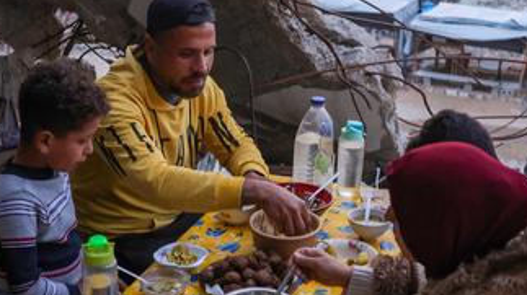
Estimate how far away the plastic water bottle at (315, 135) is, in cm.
344.9
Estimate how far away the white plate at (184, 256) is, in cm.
248.5
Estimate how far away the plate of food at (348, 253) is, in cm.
263.1
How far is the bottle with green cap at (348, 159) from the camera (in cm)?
334.0
